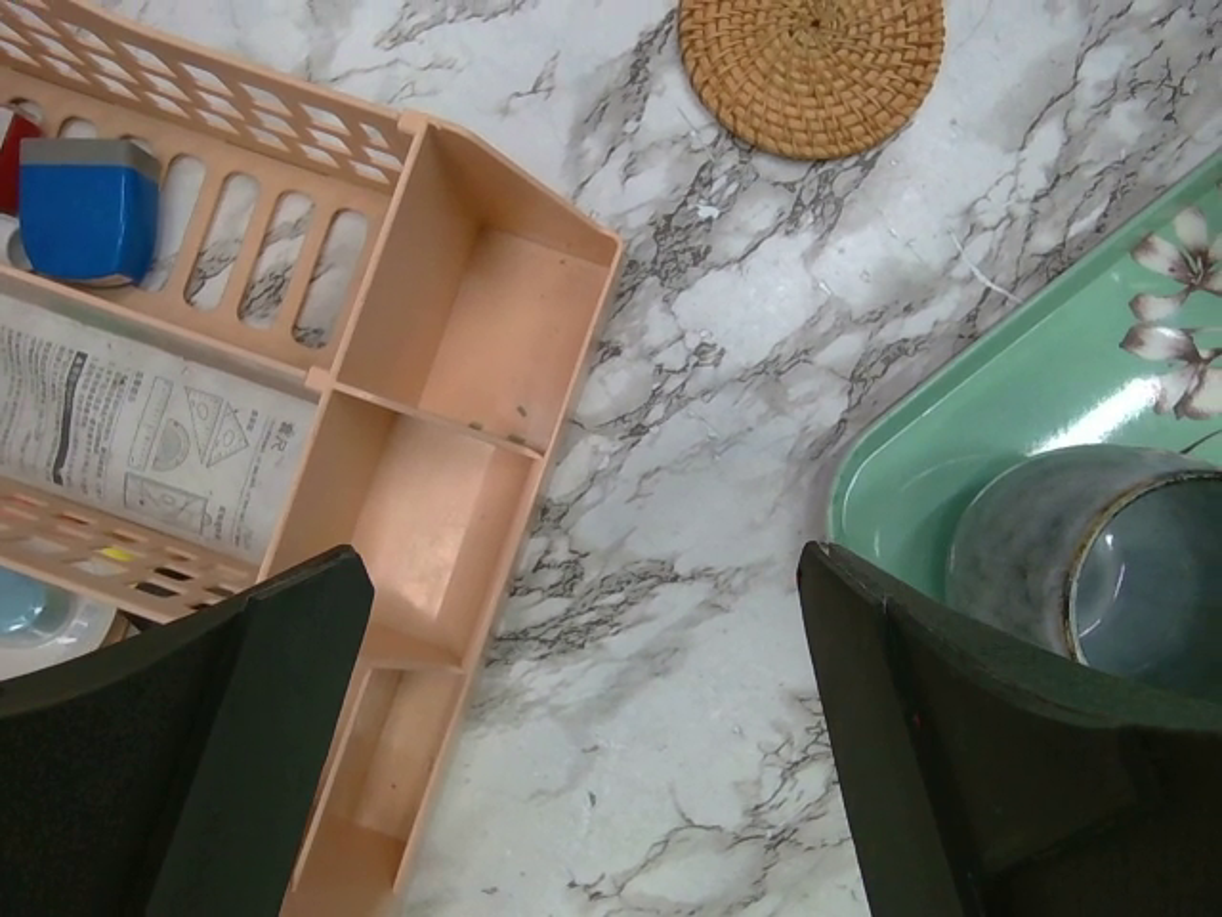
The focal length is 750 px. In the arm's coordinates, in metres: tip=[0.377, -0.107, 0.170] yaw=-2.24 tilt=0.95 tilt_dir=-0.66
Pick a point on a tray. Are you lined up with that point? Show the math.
Tray: pixel (1104, 362)
Where the gripper would land if it went straight down: (604, 542)
Offset right in the picture ≈ 0.201 m
Offset up in the picture ≈ 0.071 m
Picture right, in the arm's axes = (cos(yaw), sin(yaw)) = (cos(-2.24), sin(-2.24)) = (-0.620, -0.784)
Picture up, in the arm's axes = (-sin(yaw), cos(yaw)) = (0.784, -0.620)
Move = offset right × picture right + offset up × picture up = 0.201 × (-0.620, -0.784) + 0.071 × (0.784, -0.620) = (-0.069, -0.202) m
Target = tip + move = (0.377, -0.107) + (-0.069, -0.202) = (0.308, -0.309) m
Length of the move = √((-0.069)² + (-0.202)²) = 0.213 m
Lined up (within 0.02 m)? 0.213 ≥ 0.02, so no
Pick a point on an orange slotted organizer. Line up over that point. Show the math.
Orange slotted organizer: pixel (443, 377)
Where the gripper would land if it went straight down: (604, 542)
Offset right in the picture ≈ -0.065 m
Offset up in the picture ≈ 0.067 m
Picture right, in the arm's axes = (cos(yaw), sin(yaw)) = (cos(-2.24), sin(-2.24)) = (-0.620, -0.784)
Picture up, in the arm's axes = (-sin(yaw), cos(yaw)) = (0.784, -0.620)
Move = offset right × picture right + offset up × picture up = -0.065 × (-0.620, -0.784) + 0.067 × (0.784, -0.620) = (0.093, 0.009) m
Target = tip + move = (0.377, -0.107) + (0.093, 0.009) = (0.470, -0.098) m
Length of the move = √(0.093² + 0.009²) = 0.093 m
Lined up to begin with (within 0.02 m)? 0.093 ≥ 0.02, so no
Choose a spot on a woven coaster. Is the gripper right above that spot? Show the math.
Woven coaster: pixel (804, 77)
Where the gripper would land if it went straight down: (604, 542)
Offset right in the picture ≈ 0.082 m
Offset up in the picture ≈ 0.188 m
Picture right, in the arm's axes = (cos(yaw), sin(yaw)) = (cos(-2.24), sin(-2.24)) = (-0.620, -0.784)
Picture up, in the arm's axes = (-sin(yaw), cos(yaw)) = (0.784, -0.620)
Move = offset right × picture right + offset up × picture up = 0.082 × (-0.620, -0.784) + 0.188 × (0.784, -0.620) = (0.097, -0.181) m
Target = tip + move = (0.377, -0.107) + (0.097, -0.181) = (0.474, -0.288) m
Length of the move = √(0.097² + (-0.181)²) = 0.205 m
Lined up (within 0.02 m)? 0.205 ≥ 0.02, so no
